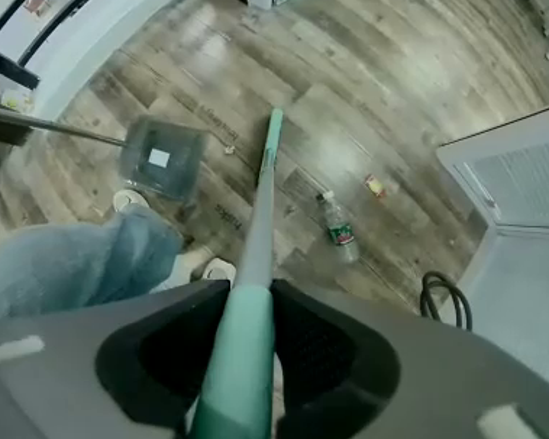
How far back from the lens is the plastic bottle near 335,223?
Close to 72.3cm.
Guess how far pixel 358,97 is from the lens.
About 73.3cm from the camera.
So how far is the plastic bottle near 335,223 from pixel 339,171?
Somewhere around 18.6cm.
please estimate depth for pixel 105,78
The depth is 63.0cm.
